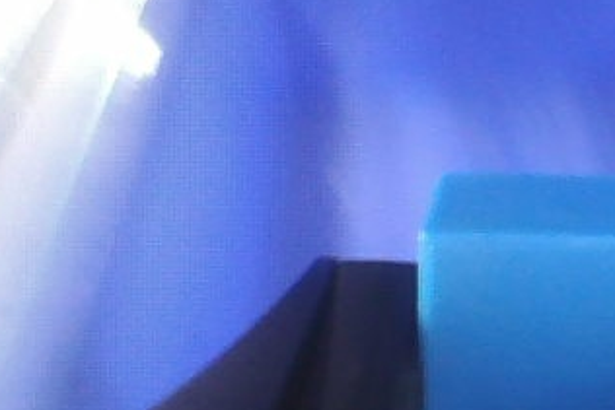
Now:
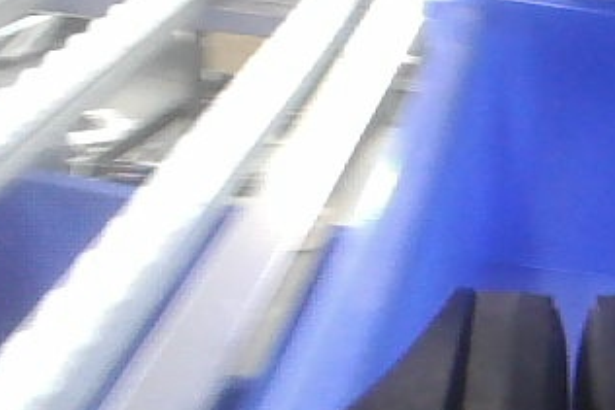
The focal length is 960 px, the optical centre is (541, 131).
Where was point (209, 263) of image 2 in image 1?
out of view
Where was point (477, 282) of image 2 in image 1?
[290, 130]
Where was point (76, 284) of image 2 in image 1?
out of view
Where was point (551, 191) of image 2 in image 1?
[345, 25]
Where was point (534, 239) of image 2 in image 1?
[339, 77]
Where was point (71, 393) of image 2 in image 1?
out of view
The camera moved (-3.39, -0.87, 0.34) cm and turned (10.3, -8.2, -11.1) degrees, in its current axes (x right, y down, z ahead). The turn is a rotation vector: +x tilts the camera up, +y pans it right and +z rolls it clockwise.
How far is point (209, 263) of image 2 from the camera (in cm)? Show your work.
Match in image 1: out of view, so can't triangulate
Depth: about 52.7 cm
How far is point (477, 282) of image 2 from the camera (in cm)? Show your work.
Match in image 1: (290, 130)
Lens distortion: small
Without the rotation = (290, 130) rotated by (-10.3, 8.2, 11.1) degrees = (418, 266)
Shift in x = 418 - 477 = -59 px
Pixels from centre = 418 - 541 = -123 px
Depth = (focal length * move right - pixels from centre * move ahead) / shift = (960 * (-3.39) - (-123) * 0.34) / (-59) = (-3254.4 - (-41.82)) / (-59) = -3212.58 / (-59) = 54.5 cm
